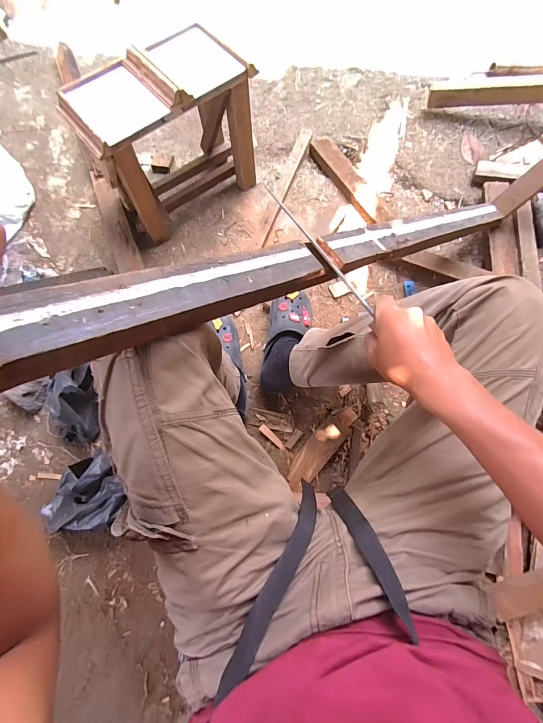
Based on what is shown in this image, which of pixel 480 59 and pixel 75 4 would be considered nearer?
pixel 480 59

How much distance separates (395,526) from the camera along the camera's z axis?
0.396 meters

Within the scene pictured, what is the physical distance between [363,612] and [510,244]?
0.906 m

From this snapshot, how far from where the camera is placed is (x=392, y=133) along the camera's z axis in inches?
41.10

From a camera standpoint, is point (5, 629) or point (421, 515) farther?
point (421, 515)

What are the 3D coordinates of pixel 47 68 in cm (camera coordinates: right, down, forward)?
(-77.1, -101.1, 117.0)

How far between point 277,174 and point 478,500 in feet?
3.078

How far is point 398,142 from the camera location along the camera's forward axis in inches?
40.75

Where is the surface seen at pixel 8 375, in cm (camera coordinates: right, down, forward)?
(-17.5, 0.9, 23.4)

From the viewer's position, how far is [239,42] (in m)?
1.199

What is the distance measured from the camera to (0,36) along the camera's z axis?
119.5cm

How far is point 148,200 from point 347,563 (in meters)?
0.816

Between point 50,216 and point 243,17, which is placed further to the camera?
point 243,17

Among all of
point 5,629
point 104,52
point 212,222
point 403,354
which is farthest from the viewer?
point 104,52

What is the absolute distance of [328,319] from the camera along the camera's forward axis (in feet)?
2.804

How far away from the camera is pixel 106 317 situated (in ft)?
0.893

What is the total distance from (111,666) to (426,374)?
0.799 meters

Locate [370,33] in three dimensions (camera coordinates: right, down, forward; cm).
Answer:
(35.8, -119.4, 122.2)

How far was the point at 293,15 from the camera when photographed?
126.1 centimetres

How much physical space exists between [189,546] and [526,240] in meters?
0.992

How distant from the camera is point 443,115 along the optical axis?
3.435ft

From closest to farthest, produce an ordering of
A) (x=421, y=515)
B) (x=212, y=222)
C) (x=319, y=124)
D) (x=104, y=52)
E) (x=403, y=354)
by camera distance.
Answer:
(x=403, y=354) → (x=421, y=515) → (x=212, y=222) → (x=319, y=124) → (x=104, y=52)

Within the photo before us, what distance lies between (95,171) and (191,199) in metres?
0.281
